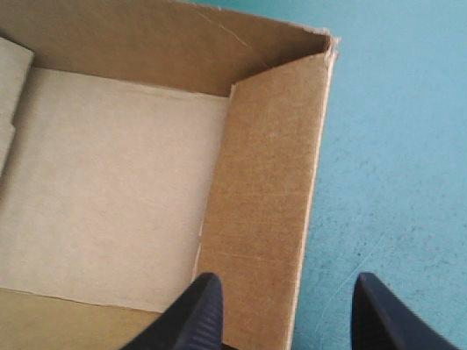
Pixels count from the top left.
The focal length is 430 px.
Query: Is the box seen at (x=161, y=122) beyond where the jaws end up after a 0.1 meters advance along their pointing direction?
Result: yes
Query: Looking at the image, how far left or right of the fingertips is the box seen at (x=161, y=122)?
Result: 0.097 meters to the left
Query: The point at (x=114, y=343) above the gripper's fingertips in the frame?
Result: no
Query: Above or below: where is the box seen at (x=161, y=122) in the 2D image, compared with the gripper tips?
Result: above
